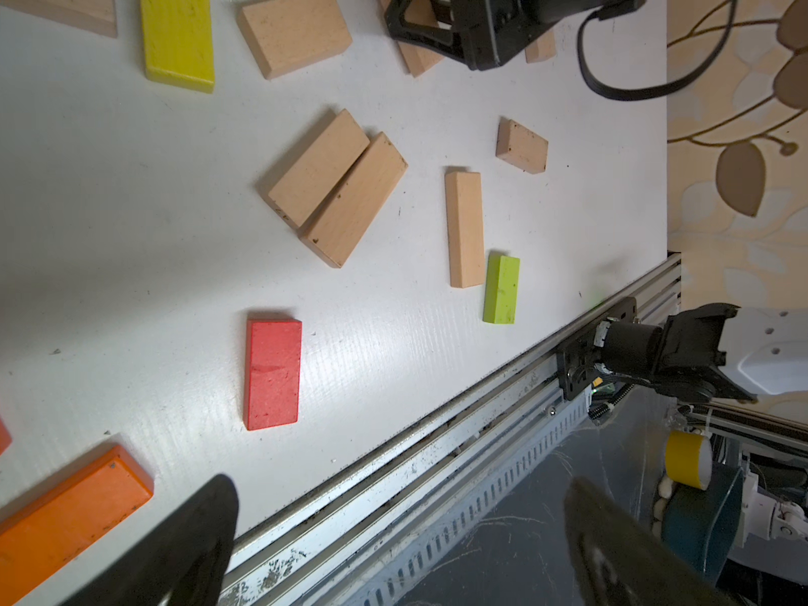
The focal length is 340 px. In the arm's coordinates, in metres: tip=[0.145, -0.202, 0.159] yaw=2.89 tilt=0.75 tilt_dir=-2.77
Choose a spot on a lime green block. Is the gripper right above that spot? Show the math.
Lime green block: pixel (502, 266)
Where the gripper would land: (268, 382)
Error right in the picture ≈ 0.207 m
Error up in the picture ≈ 0.068 m
Picture right, in the arm's axes = (cos(yaw), sin(yaw)) = (cos(2.89), sin(2.89)) = (-0.969, 0.249)
Picture up, in the arm's axes = (-sin(yaw), cos(yaw)) = (-0.249, -0.969)
Move = error right · picture right + error up · picture up = 0.207 · (-0.969, 0.249) + 0.068 · (-0.249, -0.969) = (-0.218, -0.014) m
New position = tip + move = (0.145, -0.202) + (-0.218, -0.014) = (-0.073, -0.216) m
Length of the move = √((-0.218)² + (-0.014)²) = 0.218 m
Lined up (within 0.02 m)? 0.218 ≥ 0.02, so no
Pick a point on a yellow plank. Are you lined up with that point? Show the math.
Yellow plank: pixel (179, 51)
Where the gripper would land: (268, 382)
Error right in the picture ≈ -0.038 m
Error up in the picture ≈ 0.159 m
Picture right, in the arm's axes = (cos(yaw), sin(yaw)) = (cos(2.89), sin(2.89)) = (-0.969, 0.249)
Picture up, in the arm's axes = (-sin(yaw), cos(yaw)) = (-0.249, -0.969)
Move = error right · picture right + error up · picture up = -0.038 · (-0.969, 0.249) + 0.159 · (-0.249, -0.969) = (-0.003, -0.164) m
New position = tip + move = (0.145, -0.202) + (-0.003, -0.164) = (0.142, -0.366) m
Length of the move = √((-0.003)² + (-0.164)²) = 0.164 m
Lined up (within 0.02 m)? 0.164 ≥ 0.02, so no
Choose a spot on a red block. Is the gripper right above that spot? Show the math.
Red block: pixel (273, 337)
Where the gripper would land: (268, 382)
Error right in the picture ≈ 0.004 m
Error up in the picture ≈ 0.025 m
Picture right, in the arm's axes = (cos(yaw), sin(yaw)) = (cos(2.89), sin(2.89)) = (-0.969, 0.249)
Picture up, in the arm's axes = (-sin(yaw), cos(yaw)) = (-0.249, -0.969)
Move = error right · picture right + error up · picture up = 0.004 · (-0.969, 0.249) + 0.025 · (-0.249, -0.969) = (-0.010, -0.023) m
New position = tip + move = (0.145, -0.202) + (-0.010, -0.023) = (0.135, -0.225) m
Length of the move = √((-0.010)² + (-0.023)²) = 0.025 m
Lined up (within 0.02 m)? 0.025 ≥ 0.02, so no
